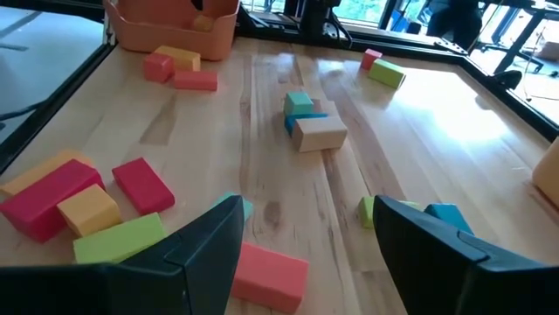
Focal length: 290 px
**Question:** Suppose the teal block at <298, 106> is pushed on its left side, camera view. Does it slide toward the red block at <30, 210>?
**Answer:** no

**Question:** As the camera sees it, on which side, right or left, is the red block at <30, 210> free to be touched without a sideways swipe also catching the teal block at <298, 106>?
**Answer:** left

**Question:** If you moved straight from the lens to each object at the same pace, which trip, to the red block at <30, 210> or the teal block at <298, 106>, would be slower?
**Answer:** the teal block

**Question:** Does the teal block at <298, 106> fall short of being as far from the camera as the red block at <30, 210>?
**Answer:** no

